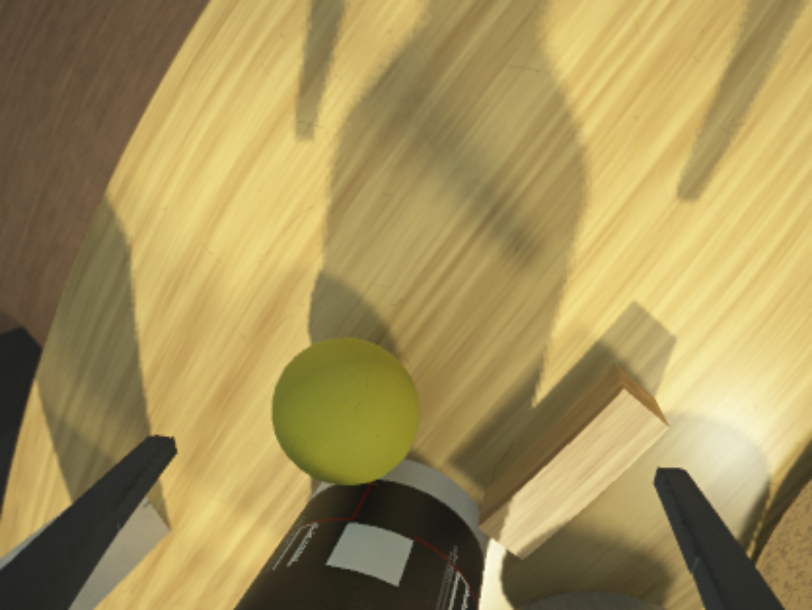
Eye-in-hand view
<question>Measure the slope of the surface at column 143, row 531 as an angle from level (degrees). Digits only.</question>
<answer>90</answer>
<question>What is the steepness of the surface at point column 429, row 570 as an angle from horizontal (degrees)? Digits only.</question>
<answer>90</answer>
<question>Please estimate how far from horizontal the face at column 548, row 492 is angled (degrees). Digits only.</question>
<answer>0</answer>
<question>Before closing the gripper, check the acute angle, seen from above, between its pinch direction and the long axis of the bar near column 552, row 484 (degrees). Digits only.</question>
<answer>53</answer>
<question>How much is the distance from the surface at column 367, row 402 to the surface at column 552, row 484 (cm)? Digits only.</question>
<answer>5.9</answer>
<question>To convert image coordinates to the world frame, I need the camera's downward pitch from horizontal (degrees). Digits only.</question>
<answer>71</answer>
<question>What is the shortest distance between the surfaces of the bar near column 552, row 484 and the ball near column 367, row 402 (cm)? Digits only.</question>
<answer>3.2</answer>
